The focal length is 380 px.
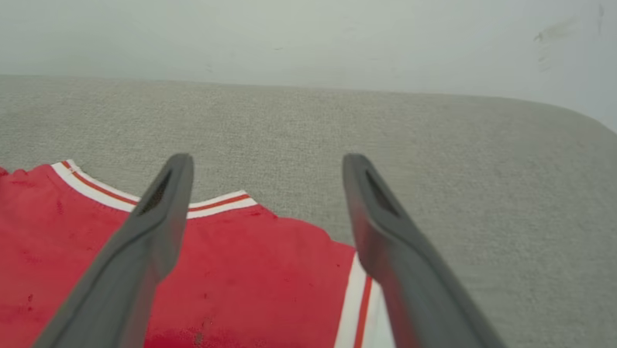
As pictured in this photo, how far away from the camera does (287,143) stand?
320 mm

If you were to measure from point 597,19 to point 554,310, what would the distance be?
0.462 m

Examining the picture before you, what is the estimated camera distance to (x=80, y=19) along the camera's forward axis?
0.516 m

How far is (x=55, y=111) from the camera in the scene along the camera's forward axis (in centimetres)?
33.9

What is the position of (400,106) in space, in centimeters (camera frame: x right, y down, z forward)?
(9.3, -7.0, 39.5)

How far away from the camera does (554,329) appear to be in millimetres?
223

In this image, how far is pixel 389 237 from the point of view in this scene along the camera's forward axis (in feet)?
0.274

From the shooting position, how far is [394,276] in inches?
3.10

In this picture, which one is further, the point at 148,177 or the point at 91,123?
the point at 91,123

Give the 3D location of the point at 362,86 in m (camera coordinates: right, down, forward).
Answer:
(0.082, -0.134, 0.584)

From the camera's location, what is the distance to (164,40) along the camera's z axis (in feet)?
1.761

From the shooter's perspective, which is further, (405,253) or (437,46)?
(437,46)

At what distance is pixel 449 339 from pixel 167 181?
0.226 ft

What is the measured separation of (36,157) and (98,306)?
0.941ft

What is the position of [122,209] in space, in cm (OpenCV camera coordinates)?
(-12.5, 2.4, 24.5)

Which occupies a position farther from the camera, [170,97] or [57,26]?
[57,26]

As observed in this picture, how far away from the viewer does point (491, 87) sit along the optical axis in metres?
0.580

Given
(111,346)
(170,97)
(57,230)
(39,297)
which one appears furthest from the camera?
(170,97)

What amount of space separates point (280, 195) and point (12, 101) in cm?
30.9

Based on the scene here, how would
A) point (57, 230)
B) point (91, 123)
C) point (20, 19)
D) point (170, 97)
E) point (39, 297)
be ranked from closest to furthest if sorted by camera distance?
point (39, 297) → point (57, 230) → point (91, 123) → point (170, 97) → point (20, 19)

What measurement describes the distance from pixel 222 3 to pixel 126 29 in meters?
0.157

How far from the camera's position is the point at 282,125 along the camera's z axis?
1.123ft

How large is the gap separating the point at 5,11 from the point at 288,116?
0.506 metres
